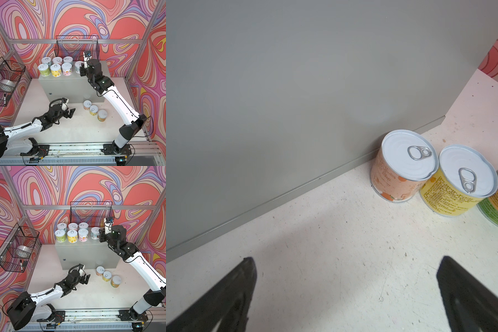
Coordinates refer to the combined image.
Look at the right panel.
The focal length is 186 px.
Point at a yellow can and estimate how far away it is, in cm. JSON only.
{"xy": [458, 179], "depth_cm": 22.9}
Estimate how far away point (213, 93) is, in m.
0.106
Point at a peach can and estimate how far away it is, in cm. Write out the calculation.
Position in the image: (405, 165)
Edge pixels: (375, 191), (425, 138)
Size in the image = √((425 - 375)² + (191 - 138)²) = 73 px
Actual size ≈ 9.6 cm
Distance from the camera = focal length × actual size / size in the image = 186 × 9.6 / 73 = 24.5 cm
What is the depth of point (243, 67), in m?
0.105
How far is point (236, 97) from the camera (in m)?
0.115
